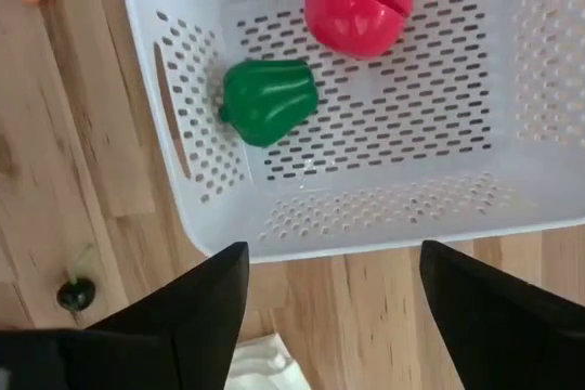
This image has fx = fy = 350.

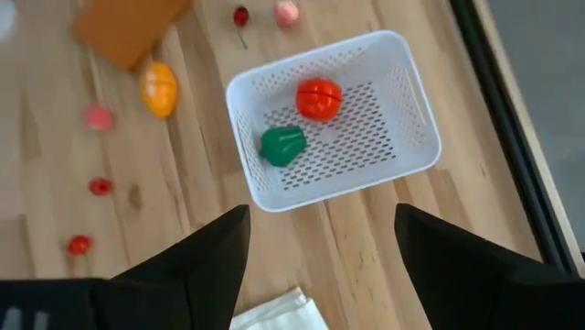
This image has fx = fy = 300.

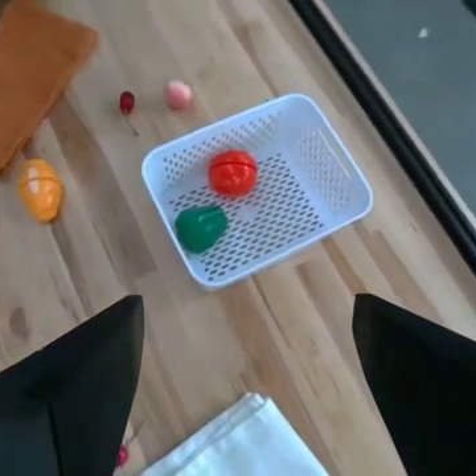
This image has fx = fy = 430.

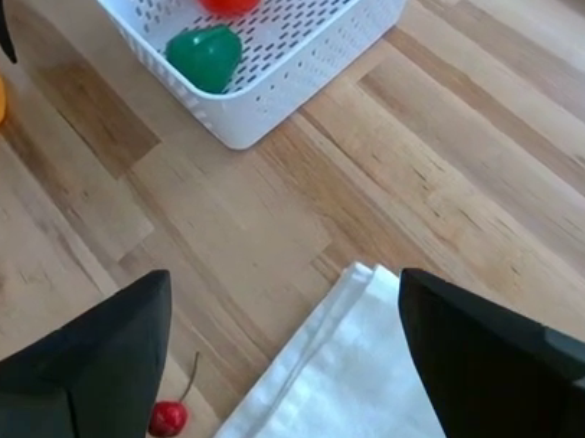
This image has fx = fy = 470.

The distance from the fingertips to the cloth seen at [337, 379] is 7.2 inches.
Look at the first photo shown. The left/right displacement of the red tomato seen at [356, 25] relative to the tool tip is 0.5 inches right.
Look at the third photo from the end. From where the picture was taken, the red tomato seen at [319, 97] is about 13.2 inches away.
